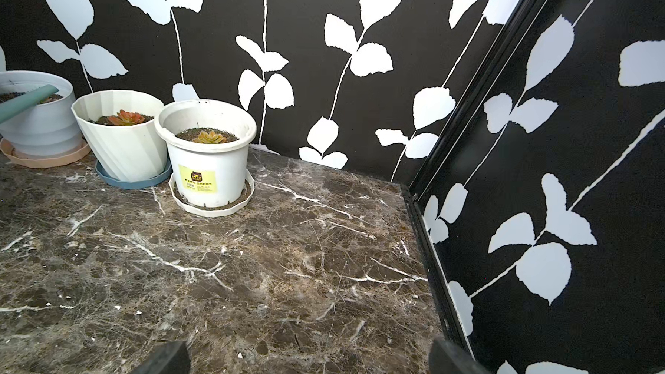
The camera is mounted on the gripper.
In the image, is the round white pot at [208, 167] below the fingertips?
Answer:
no
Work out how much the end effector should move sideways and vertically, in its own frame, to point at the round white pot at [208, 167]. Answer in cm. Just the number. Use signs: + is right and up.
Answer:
(-16.8, -4.3)
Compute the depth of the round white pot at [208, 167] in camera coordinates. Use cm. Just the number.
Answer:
42.5
